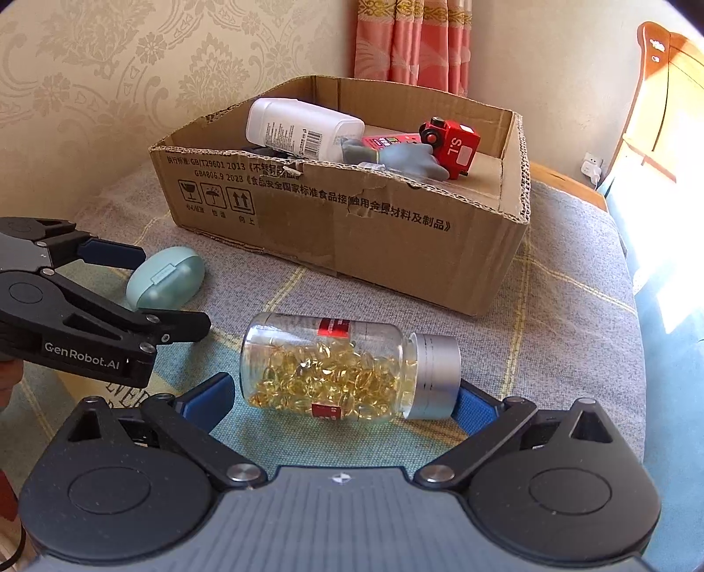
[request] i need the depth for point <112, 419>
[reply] about 6.7 cm
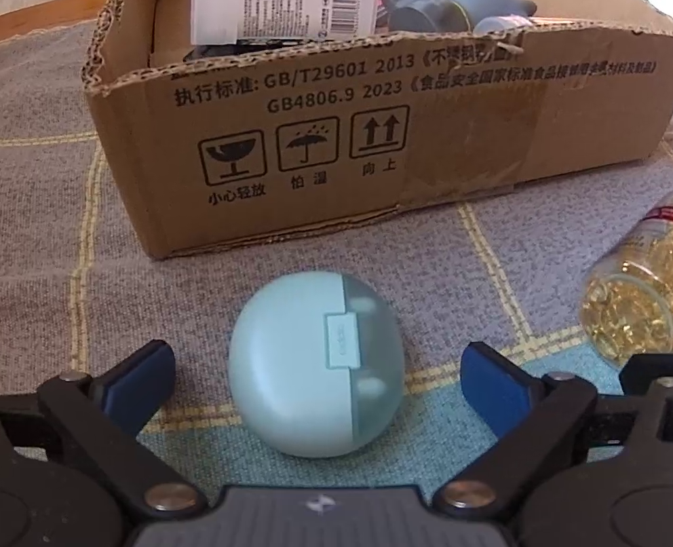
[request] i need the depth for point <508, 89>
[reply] about 16.1 cm
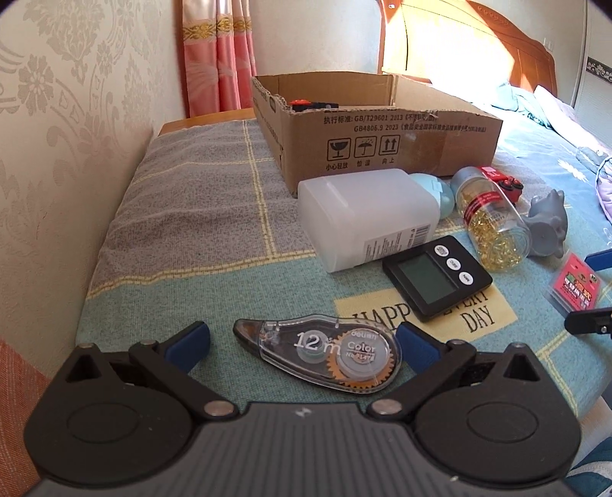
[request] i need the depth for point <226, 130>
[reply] about 35.2 cm
